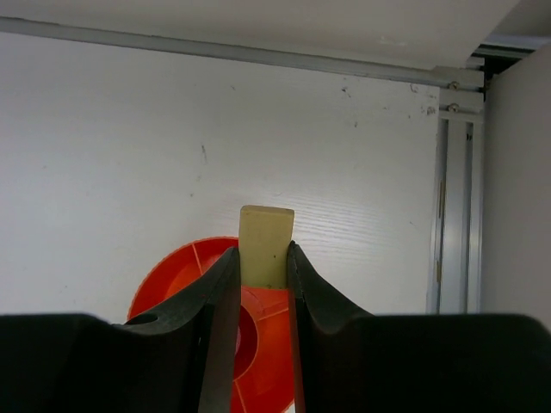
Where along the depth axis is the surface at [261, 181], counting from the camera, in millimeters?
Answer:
378 mm
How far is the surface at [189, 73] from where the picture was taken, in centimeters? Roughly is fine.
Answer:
40 cm
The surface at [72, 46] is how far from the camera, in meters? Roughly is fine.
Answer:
0.41 m
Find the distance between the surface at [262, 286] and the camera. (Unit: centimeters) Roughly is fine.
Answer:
14 cm
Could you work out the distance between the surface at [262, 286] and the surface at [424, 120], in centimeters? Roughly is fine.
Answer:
33 cm
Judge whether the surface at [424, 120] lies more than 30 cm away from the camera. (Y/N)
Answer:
Y
